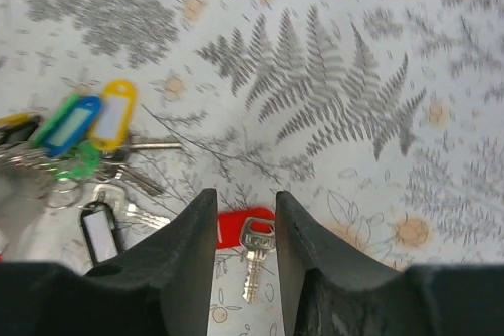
Question: After rotating this photo by 180 degrees, is the red-tagged key at pixel (229, 221) to the right or left of the yellow tag at pixel (108, 133)?
Answer: Left

Question: Someone faces the lens and wants the yellow tag at pixel (108, 133). Starting from the red-tagged key at pixel (229, 221), which way should they reach, their right or left?
Answer: Right

